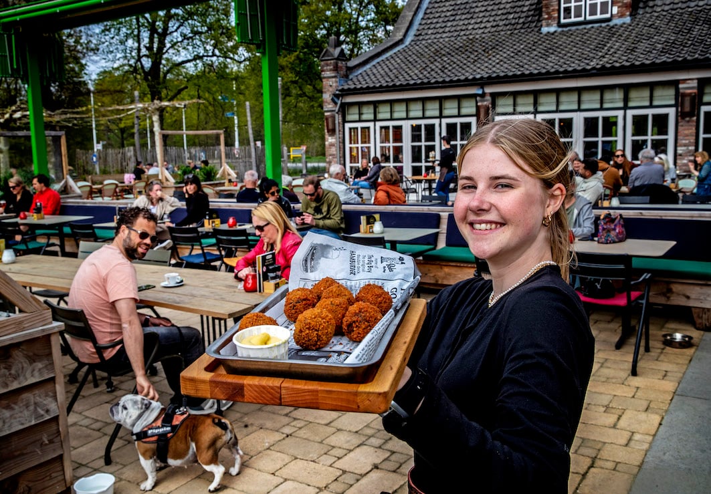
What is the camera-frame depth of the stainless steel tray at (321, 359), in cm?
115.1
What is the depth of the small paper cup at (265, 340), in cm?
121.0
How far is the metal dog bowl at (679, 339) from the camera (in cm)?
574.6
